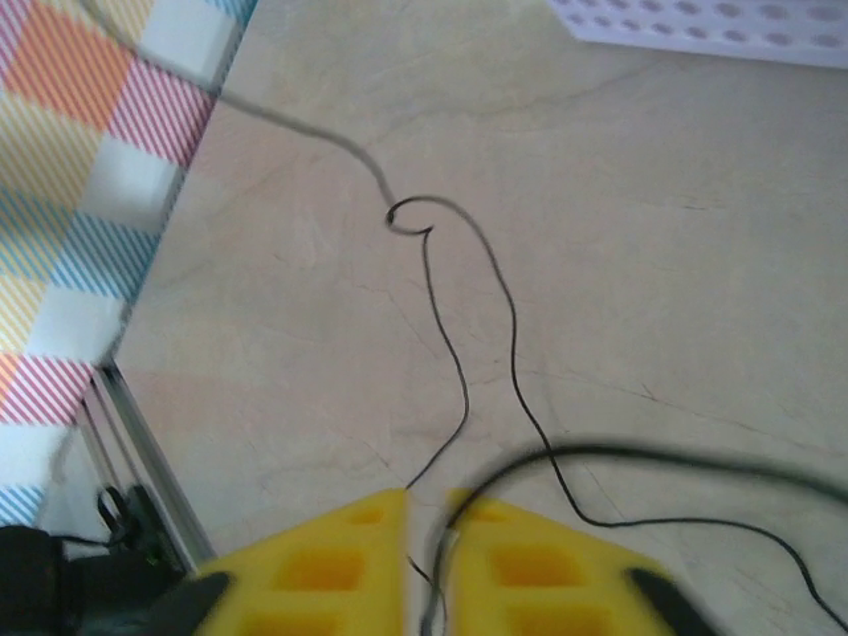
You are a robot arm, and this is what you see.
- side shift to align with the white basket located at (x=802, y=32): 12.7cm right.
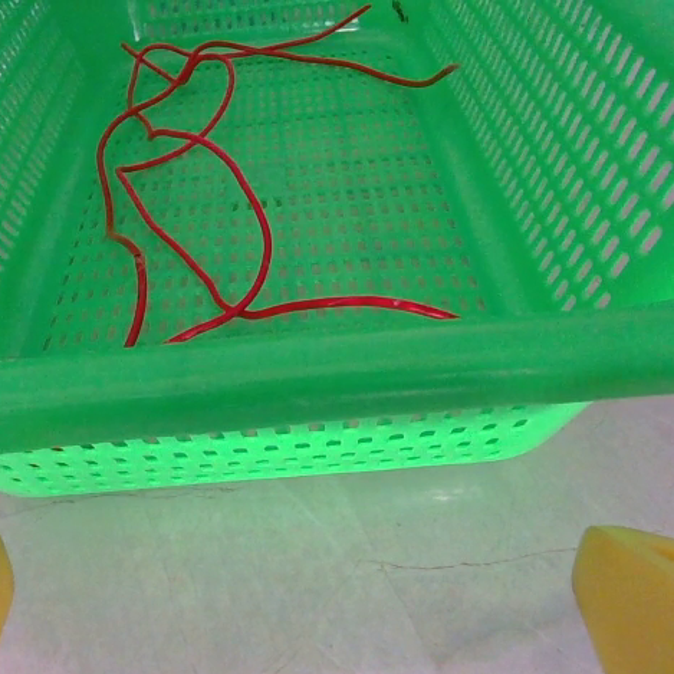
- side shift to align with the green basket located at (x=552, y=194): 9.2cm right.
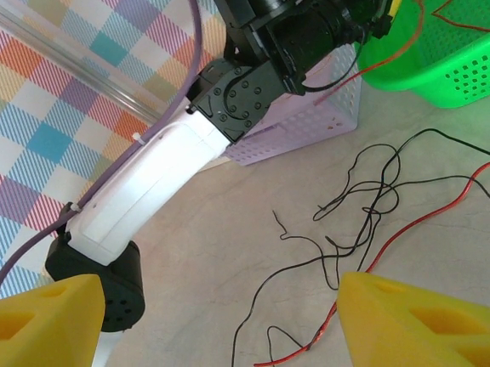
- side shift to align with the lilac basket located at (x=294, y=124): 10.9cm right.
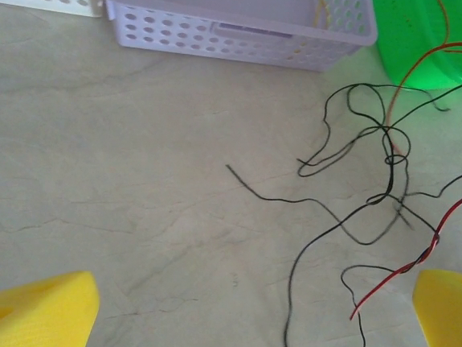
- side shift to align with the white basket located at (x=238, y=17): 1.2cm left.
